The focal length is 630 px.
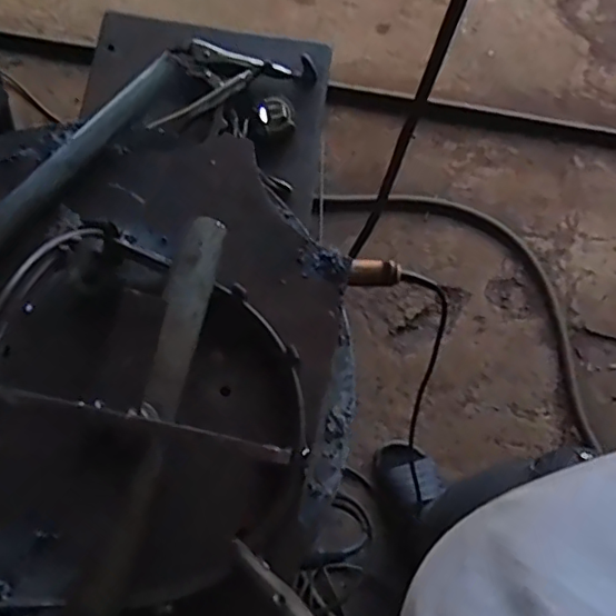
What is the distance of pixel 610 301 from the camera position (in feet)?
4.40

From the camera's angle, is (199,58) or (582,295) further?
(582,295)

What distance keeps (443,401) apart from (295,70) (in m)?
0.73

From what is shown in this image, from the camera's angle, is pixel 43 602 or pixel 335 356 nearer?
pixel 43 602

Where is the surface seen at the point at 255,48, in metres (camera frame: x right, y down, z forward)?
(-0.072, -0.355, 0.863)

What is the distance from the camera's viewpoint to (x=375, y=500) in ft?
4.01

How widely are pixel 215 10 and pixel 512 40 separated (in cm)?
72.9

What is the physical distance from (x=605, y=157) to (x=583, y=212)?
14.7 centimetres

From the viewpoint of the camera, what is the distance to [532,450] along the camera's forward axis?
1.26 m

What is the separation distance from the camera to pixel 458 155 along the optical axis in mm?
1435

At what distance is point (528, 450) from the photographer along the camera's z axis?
49.51 inches

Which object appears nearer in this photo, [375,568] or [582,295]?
[375,568]

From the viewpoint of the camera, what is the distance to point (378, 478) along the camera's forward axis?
123.9 centimetres

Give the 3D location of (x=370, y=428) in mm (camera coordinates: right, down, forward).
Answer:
(127, 244, 1277)

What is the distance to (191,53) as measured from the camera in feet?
2.82

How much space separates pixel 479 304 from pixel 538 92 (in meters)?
0.54

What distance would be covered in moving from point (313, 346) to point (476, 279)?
3.162 feet

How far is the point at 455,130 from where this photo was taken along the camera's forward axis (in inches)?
56.13

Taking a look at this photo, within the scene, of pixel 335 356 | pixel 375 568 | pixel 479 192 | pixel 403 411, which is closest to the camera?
pixel 335 356

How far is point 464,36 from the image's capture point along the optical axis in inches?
61.42

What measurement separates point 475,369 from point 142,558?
1009mm

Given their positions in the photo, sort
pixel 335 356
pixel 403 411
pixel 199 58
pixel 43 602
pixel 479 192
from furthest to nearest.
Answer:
pixel 479 192, pixel 403 411, pixel 199 58, pixel 335 356, pixel 43 602

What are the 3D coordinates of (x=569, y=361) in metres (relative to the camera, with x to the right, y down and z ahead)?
(0.545, 0.112, 1.315)
